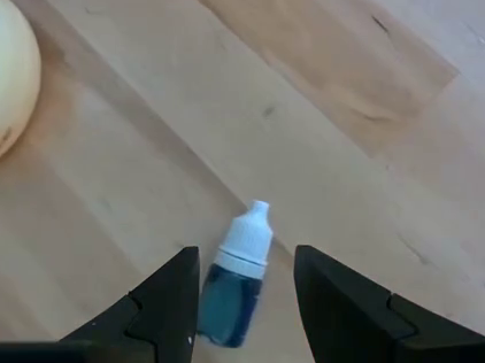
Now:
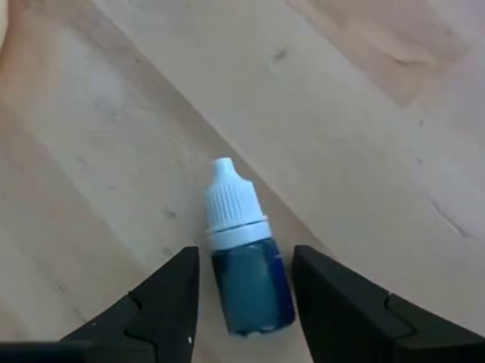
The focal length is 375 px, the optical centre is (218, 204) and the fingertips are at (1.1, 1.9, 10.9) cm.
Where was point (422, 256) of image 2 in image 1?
[390, 280]
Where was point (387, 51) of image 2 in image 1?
[358, 109]
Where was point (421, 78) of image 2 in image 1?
[387, 132]
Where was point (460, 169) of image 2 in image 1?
[420, 208]
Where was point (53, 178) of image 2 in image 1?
[79, 215]
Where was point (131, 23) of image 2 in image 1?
[145, 86]
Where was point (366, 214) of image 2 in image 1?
[343, 245]
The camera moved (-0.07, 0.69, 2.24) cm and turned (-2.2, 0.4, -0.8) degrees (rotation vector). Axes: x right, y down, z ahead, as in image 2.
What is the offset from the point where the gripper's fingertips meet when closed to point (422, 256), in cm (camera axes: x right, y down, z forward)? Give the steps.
Match in image 1: (390, 280)
Lens distortion: small
Without the rotation = (390, 280) rotated by (2.2, -0.4, 0.8) degrees = (385, 267)
Disparity in x = 385 − 422 = -37 px
Pixels from centre = 385 − 218 = 167 px
Depth = (focal length × move right − pixels from centre × move ahead) ÷ disparity = (375 × (-0.07) − 167 × 2.24) ÷ (-37) = (-26.25 − 374.08) ÷ (-37) = -400.33 ÷ (-37) = 10.8 cm
Right of the camera = (x − centre x) × depth ÷ focal length = (422 − 218) × 10.8 ÷ 375 = 5.9 cm
Down from the camera = (y − centre y) × depth ÷ focal length = (256 − 204) × 10.8 ÷ 375 = 1.5 cm
From the fingertips = (right, down, depth) − fingertips = (5.9, 1.5, 10.8) − (1.1, 1.9, 10.9) = (4.8, -0.4, -0.1) cm
Between the fingers? maybe
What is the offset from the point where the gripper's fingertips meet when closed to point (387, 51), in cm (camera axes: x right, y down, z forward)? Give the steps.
Match in image 1: (358, 109)
Lens distortion: small
Without the rotation = (358, 109) rotated by (2.2, -0.4, 0.8) degrees = (358, 96)
Disparity in y = 96 − 51 = 45 px
Pixels from centre = 96 − 204 = -108 px
Depth = (focal length × move down − pixels from centre × move ahead) ÷ disparity = (375 × 0.69 − (-108) × 2.24) ÷ 45 = (258.75 − (-241.92)) ÷ 45 = 500.67 ÷ 45 = 11.1 cm
Right of the camera = (x − centre x) × depth ÷ focal length = (387 − 218) × 11.1 ÷ 375 = 5.0 cm
Down from the camera = (y − centre y) × depth ÷ focal length = (51 − 204) × 11.1 ÷ 375 = -4.5 cm
From the fingertips = (right, down, depth) − fingertips = (5.0, -4.5, 11.1) − (1.1, 1.9, 10.9) = (3.9, -6.4, 0.2) cm
Between the fingers? no
